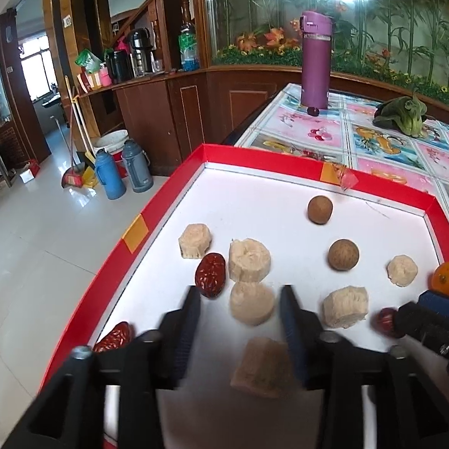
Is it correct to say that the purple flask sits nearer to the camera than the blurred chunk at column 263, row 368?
no

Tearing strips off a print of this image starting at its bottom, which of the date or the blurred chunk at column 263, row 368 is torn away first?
the blurred chunk

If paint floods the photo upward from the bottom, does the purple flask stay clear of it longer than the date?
yes

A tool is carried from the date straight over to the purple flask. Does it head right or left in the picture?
right

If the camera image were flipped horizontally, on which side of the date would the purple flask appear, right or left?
left

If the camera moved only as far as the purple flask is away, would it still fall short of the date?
no

